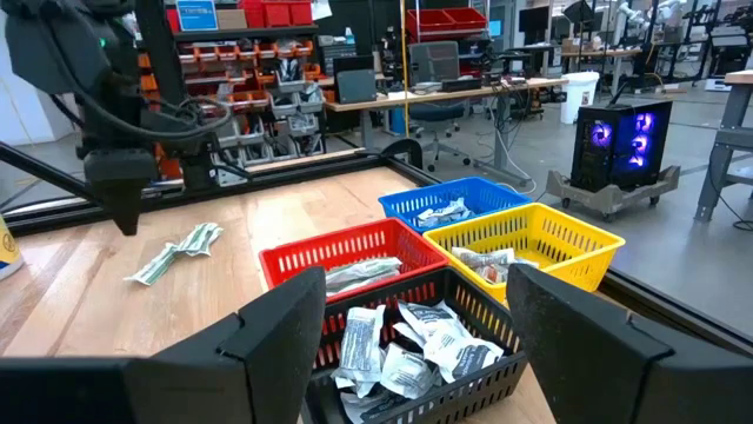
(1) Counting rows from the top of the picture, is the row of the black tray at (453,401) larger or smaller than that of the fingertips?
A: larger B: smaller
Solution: A: larger
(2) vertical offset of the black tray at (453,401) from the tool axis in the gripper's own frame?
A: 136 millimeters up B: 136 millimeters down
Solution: B: 136 millimeters down
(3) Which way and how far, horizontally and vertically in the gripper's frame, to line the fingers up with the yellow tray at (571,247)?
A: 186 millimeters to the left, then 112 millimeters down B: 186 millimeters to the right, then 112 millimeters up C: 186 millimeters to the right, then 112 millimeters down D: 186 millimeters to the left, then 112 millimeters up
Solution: C: 186 millimeters to the right, then 112 millimeters down
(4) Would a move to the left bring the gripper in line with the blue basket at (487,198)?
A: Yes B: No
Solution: B: No
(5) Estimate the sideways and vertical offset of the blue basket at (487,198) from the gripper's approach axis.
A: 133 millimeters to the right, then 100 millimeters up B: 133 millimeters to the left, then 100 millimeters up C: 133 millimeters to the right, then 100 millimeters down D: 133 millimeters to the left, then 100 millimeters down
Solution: C: 133 millimeters to the right, then 100 millimeters down
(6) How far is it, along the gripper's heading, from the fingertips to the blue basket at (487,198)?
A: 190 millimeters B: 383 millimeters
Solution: B: 383 millimeters
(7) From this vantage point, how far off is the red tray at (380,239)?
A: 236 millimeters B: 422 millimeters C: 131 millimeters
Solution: B: 422 millimeters
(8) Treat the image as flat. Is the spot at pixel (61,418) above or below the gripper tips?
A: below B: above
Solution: A: below
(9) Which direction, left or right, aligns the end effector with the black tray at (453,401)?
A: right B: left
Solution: A: right
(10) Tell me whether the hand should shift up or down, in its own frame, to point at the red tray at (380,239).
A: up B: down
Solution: B: down
